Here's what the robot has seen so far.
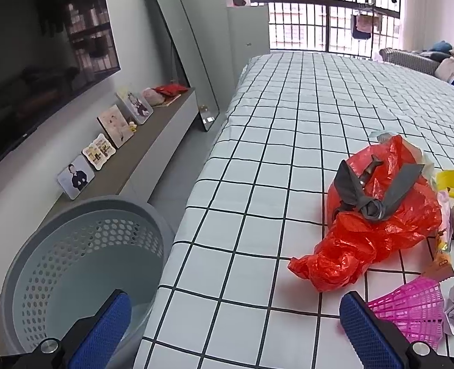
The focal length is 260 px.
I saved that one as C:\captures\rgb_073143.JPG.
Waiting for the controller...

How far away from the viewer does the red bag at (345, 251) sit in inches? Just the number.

6

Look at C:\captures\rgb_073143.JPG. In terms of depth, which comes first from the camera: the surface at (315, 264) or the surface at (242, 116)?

surface at (315, 264)

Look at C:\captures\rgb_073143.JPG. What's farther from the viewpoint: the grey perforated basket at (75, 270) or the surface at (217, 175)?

grey perforated basket at (75, 270)

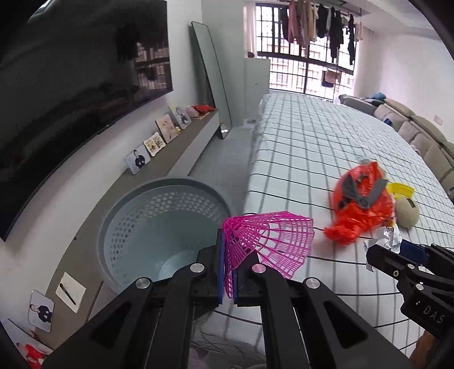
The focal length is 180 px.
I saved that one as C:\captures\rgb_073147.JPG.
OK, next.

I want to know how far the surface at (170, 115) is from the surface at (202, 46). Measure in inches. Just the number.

38

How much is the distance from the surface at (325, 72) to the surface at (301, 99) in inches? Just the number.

114

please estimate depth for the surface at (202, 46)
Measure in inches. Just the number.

54

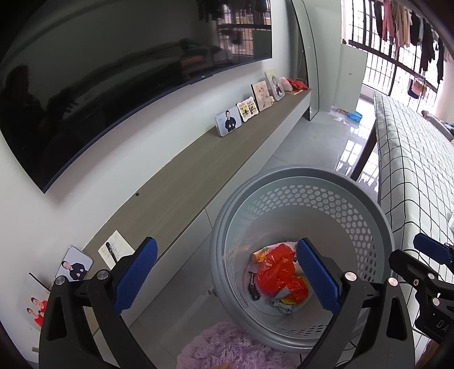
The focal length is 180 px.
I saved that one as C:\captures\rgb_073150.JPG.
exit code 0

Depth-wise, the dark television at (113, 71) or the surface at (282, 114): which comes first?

dark television at (113, 71)

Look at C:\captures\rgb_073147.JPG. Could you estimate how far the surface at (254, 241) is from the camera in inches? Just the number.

4

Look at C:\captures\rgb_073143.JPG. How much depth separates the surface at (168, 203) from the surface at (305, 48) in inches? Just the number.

81

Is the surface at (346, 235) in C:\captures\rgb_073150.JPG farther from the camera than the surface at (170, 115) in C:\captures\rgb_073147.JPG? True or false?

False.

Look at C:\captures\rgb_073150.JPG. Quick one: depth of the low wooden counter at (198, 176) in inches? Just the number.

28

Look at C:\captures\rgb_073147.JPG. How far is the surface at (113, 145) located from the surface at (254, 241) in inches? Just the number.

40

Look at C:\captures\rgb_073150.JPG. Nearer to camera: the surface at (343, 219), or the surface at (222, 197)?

surface at (343, 219)

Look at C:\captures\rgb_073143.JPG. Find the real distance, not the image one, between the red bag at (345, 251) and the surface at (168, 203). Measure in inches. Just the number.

52

